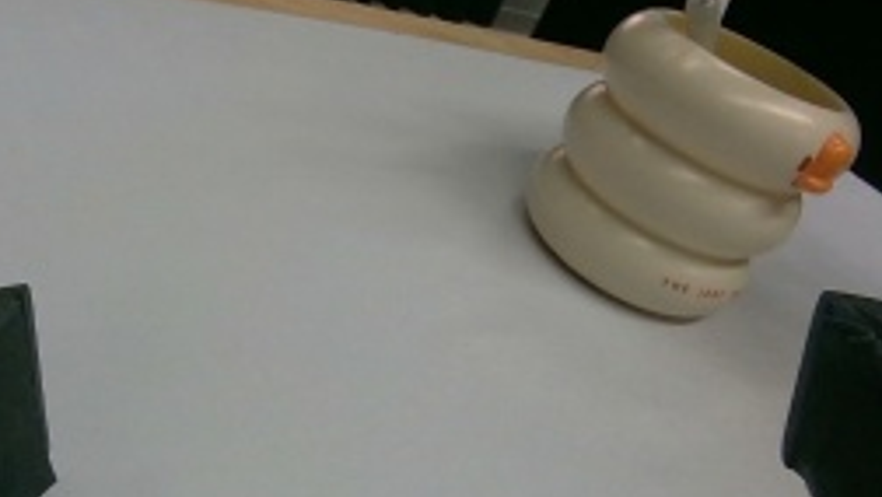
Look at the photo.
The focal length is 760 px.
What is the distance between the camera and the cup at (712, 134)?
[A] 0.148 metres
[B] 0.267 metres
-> [B]
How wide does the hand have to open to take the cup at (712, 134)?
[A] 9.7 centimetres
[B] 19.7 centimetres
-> [A]
